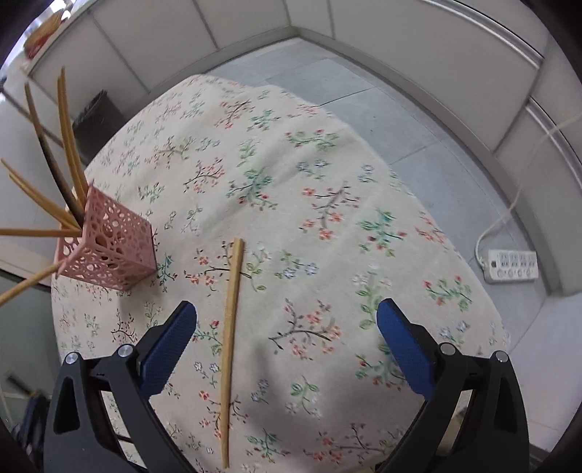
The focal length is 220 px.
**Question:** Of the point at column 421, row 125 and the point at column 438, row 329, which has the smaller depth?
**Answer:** The point at column 438, row 329

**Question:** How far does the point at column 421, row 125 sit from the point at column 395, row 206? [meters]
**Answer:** Roughly 0.545 m

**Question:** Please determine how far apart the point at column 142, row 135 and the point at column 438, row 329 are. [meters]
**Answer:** Roughly 0.492 m

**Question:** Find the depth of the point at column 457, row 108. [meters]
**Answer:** Roughly 0.382 m

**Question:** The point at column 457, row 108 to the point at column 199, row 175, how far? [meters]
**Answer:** Roughly 0.629 m

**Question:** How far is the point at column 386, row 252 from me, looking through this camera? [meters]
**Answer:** Roughly 0.173 m

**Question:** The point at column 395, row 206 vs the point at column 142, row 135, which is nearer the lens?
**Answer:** The point at column 395, row 206

